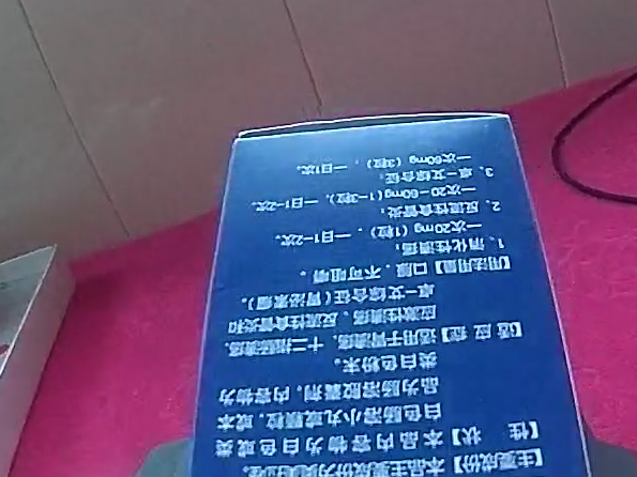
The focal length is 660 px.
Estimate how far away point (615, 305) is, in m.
0.31
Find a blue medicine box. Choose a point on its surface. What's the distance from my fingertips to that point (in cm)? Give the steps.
Where the fingertips would meet: pixel (395, 398), depth ≈ 12.9 cm
Blue medicine box: pixel (385, 428), depth ≈ 7.7 cm
Ahead = object depth − fingertip depth = 7.7 − 12.9 = -5.2 cm
Right of the fingertips ≈ -0.2 cm
Down from the fingertips ≈ -1.1 cm
Distance = √(ahead² + right² + down²) = √((-5.2)² + (-0.2)² + (-1.1)²) = 5.3 cm
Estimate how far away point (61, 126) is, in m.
0.50
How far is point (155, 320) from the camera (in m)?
0.42
